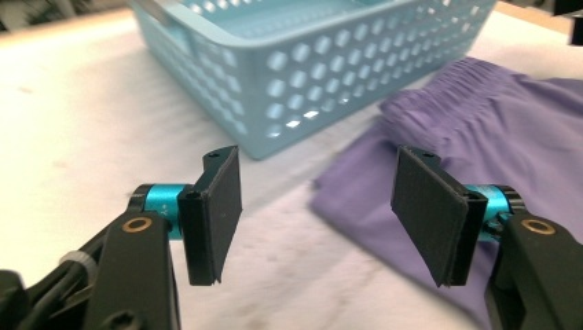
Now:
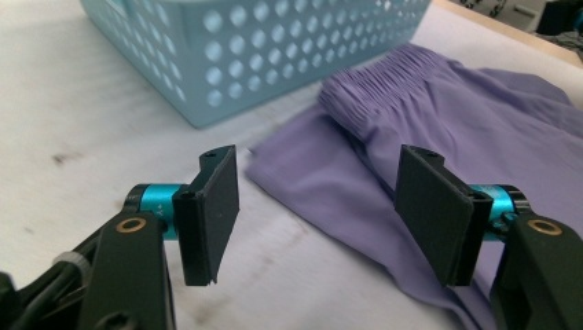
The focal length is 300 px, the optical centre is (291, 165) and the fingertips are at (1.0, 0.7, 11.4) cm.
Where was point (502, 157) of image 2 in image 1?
out of view
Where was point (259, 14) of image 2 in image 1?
[320, 48]
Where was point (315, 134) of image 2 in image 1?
[379, 162]
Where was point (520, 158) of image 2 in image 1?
out of view
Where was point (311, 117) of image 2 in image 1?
[372, 144]
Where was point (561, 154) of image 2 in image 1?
out of view
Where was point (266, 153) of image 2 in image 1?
[329, 184]
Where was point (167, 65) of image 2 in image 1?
[229, 101]
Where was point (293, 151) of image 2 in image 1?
[358, 182]
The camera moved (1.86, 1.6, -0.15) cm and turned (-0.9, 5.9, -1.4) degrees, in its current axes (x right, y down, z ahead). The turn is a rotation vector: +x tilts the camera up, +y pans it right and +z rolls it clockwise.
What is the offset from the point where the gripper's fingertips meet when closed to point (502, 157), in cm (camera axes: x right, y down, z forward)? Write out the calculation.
Match in image 1: out of view, so can't triangulate
Estimated depth ~ 19.6 cm
Right of the camera ~ 14.0 cm
Down from the camera ~ -0.5 cm
Offset = (right, down, depth) - fingertips = (14.0, -0.5, 19.6) - (1.0, 0.7, 11.4) = (13.0, -1.2, 8.2) cm
Between the fingers? no
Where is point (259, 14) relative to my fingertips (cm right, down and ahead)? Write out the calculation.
Match in image 1: (320, 48)
Lens distortion: small
Corrected for the turn = (320, 48) rotated by (0.9, -5.9, 1.4) degrees = (292, 44)
Parallax in x = 292 - 259 = 33 px
Pixels from centre = 292 - 291 = 1 px
Depth = (focal length * move right - pixels from centre * move ahead) / parallax = (300 * 1.86 - 1 * (-0.15)) / 33 = (558 - (-0.15)) / 33 = 558.15 / 33 = 16.9 cm
Right of the camera = (x - centre x) * depth / focal length = (259 - 291) * 16.9 / 300 = -1.8 cm
Down from the camera = (y - centre y) * depth / focal length = (14 - 165) * 16.9 / 300 = -8.5 cm
Offset = (right, down, depth) - fingertips = (-1.8, -8.5, 16.9) - (1.0, 0.7, 11.4) = (-2.8, -9.2, 5.5) cm
Between the fingers? no
